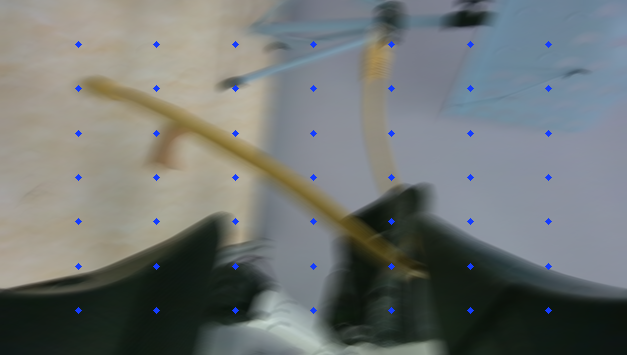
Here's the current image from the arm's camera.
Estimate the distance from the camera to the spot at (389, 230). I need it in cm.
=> ~22.0 centimeters.
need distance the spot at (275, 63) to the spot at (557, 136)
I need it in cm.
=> ~65.7 centimeters.
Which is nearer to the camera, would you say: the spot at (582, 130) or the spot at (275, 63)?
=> The spot at (582, 130).
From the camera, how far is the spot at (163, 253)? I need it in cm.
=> ~9.3 centimeters.
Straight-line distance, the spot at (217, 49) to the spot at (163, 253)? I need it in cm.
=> ~56.6 centimeters.
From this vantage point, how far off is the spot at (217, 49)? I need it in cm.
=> ~57.9 centimeters.
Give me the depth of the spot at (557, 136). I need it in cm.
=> ~65.9 centimeters.
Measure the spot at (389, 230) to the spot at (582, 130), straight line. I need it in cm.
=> ~61.3 centimeters.
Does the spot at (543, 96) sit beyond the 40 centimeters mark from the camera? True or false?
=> True.
